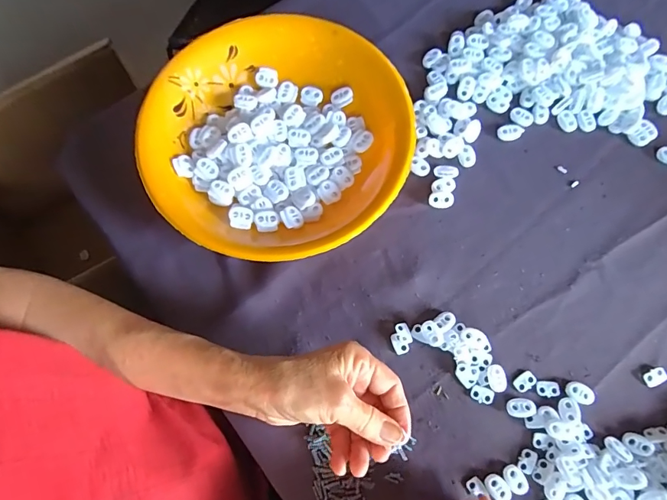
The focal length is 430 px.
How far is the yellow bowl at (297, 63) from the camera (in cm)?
39.5
